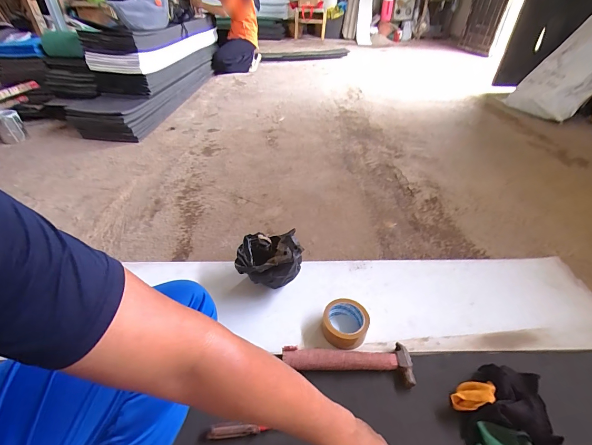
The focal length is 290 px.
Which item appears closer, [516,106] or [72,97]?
[72,97]

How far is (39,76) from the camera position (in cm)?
139.9

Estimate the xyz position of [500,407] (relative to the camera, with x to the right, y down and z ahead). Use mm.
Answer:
(354, 321, 511)

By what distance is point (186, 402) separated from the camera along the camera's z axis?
1.030 ft

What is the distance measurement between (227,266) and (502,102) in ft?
6.098

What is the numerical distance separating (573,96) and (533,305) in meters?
1.356

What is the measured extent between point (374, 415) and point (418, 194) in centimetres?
79.1

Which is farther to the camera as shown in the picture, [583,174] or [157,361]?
[583,174]

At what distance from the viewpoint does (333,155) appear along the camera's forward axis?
131.4 cm

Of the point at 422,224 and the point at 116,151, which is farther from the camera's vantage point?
the point at 116,151

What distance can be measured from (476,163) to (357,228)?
635mm

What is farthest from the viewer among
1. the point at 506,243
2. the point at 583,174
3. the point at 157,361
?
the point at 583,174

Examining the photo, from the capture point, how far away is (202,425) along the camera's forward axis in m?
0.514

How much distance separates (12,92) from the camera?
1239 millimetres

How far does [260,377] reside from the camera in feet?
1.090

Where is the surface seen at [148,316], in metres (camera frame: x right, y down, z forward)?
(-0.138, 0.087, 0.275)

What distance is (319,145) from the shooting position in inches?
55.20

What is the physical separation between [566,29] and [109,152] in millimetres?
2442

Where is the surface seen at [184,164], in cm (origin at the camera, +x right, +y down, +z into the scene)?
(-47.3, -24.7, 125.0)

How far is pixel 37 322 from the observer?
216 millimetres

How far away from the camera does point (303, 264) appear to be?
819mm

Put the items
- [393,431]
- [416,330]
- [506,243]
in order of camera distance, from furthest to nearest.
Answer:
1. [506,243]
2. [416,330]
3. [393,431]

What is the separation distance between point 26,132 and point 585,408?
205.7 cm
